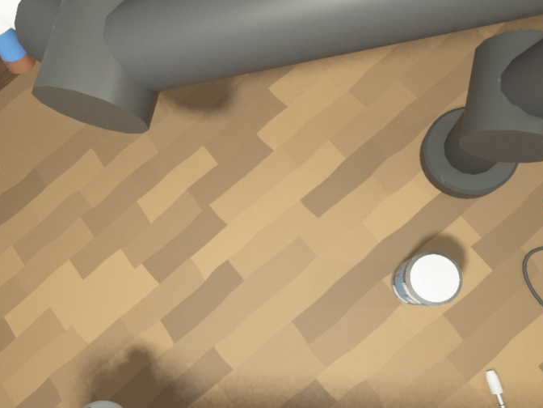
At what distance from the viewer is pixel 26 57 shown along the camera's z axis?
1.694ft

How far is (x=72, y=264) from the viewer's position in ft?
2.154

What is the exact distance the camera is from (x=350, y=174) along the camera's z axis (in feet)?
2.076

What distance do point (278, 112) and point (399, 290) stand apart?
289 millimetres

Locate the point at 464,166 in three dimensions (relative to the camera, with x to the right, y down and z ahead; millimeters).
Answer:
(222, -43, 560)

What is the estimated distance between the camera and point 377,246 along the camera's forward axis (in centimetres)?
61.0

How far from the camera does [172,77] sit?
0.318 m

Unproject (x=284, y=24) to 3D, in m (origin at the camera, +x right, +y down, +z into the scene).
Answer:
(0.007, -0.099, 0.266)

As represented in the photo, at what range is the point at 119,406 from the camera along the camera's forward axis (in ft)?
1.698

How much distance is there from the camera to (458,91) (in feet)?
2.089

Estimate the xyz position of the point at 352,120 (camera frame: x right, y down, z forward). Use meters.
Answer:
(0.109, -0.112, 0.647)

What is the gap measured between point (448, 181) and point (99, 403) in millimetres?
472

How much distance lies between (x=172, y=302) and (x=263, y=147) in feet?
0.787

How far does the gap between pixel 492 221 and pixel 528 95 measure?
0.249m

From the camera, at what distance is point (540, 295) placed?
576mm

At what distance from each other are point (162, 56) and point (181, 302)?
1.300 feet

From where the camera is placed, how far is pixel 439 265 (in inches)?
18.42

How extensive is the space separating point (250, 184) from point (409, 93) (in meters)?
0.244
